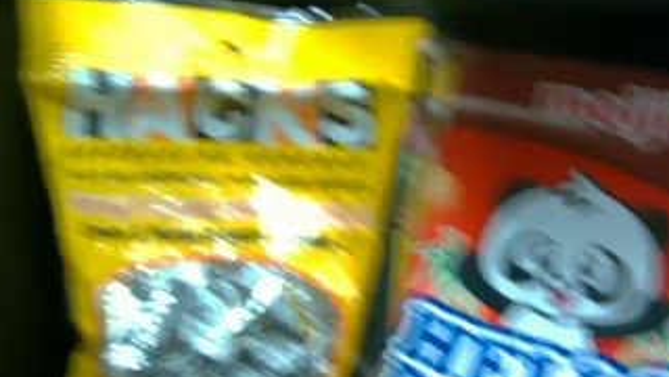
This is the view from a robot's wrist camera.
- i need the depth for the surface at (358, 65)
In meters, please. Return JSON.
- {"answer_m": 0.185}
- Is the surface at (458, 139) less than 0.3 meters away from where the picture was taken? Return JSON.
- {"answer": true}
